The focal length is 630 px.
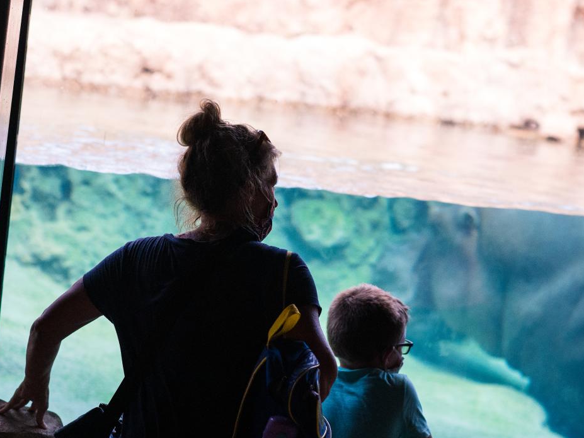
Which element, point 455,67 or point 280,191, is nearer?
point 455,67

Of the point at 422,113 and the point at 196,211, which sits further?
the point at 422,113

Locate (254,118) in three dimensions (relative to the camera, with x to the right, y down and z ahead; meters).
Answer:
(-0.27, -0.73, 4.52)

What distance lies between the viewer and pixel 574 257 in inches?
274

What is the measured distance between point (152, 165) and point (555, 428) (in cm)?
642

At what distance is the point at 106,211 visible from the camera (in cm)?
818

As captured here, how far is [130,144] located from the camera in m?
4.61

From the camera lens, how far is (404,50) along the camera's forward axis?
14.3 ft

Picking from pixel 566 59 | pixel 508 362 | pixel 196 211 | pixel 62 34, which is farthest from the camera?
pixel 508 362

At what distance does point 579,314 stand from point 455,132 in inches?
137

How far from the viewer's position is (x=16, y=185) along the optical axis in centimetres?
694

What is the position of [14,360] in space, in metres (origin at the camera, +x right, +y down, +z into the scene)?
(-2.53, 1.29, 5.64)

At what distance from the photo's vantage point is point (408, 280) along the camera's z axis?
303 inches

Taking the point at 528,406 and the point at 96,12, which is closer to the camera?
the point at 96,12

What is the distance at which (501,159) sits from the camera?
16.1ft

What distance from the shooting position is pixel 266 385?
1118mm

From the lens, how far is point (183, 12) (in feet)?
13.2

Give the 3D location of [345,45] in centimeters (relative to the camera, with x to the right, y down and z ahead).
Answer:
(36, -117, 427)

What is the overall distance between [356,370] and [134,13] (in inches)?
122

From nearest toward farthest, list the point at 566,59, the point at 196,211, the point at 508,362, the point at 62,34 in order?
the point at 196,211
the point at 62,34
the point at 566,59
the point at 508,362

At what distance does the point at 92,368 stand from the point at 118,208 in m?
3.13

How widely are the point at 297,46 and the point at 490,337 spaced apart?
4742 millimetres

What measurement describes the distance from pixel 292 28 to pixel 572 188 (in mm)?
2674
